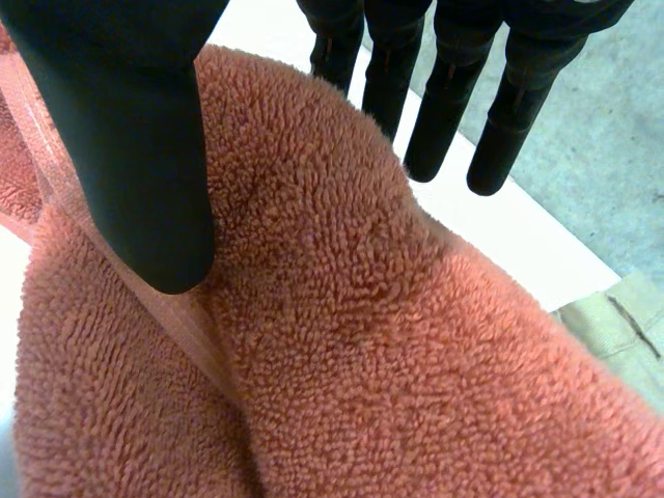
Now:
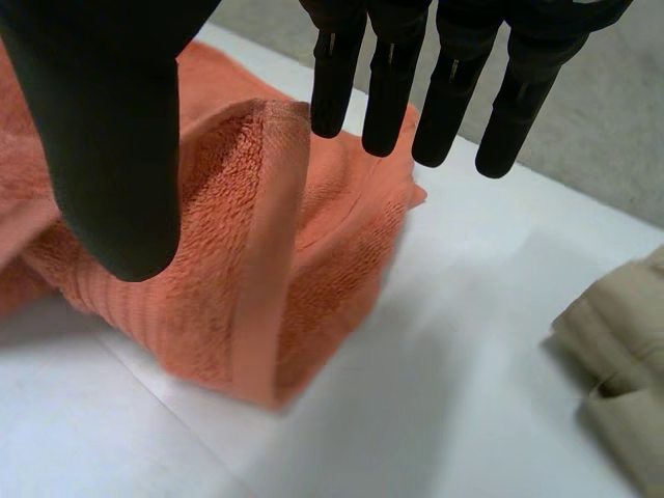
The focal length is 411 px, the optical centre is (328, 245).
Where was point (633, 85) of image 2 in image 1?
[623, 138]
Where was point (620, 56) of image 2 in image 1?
[622, 110]
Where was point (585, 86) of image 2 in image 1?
[586, 127]
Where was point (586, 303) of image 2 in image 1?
[560, 315]
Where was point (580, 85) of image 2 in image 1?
[582, 125]
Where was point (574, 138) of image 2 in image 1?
[562, 169]
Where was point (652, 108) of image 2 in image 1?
[631, 162]
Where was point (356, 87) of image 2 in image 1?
hidden
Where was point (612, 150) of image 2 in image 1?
[590, 189]
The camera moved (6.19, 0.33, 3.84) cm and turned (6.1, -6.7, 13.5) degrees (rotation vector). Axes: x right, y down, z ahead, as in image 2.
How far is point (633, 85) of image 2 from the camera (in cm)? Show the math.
Same point in image 1: (623, 138)
Lens distortion: small
Corrected for the turn = (623, 138) rotated by (-6.1, 6.7, -13.5) degrees = (660, 101)
Parallax in x = 660 − 633 = 27 px
Pixels from centre = 660 − 328 = 332 px
Depth = (focal length × move right − pixels from centre × move ahead) / parallax = (411 × 6.19 − 332 × 3.84) / 27 = (2544.09 − 1274.88) / 27 = 1269.21 / 27 = 47.0 cm
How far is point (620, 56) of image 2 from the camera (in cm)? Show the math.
Same point in image 1: (622, 110)
Lens distortion: small
Corrected for the turn = (622, 110) rotated by (-6.1, 6.7, -13.5) degrees = (649, 74)
Parallax in x = 649 − 620 = 29 px
Pixels from centre = 649 − 328 = 321 px
Depth = (focal length × move right − pixels from centre × move ahead) / parallax = (411 × 6.19 − 321 × 3.84) / 29 = (2544.09 − 1232.64) / 29 = 1311.45 / 29 = 45.2 cm
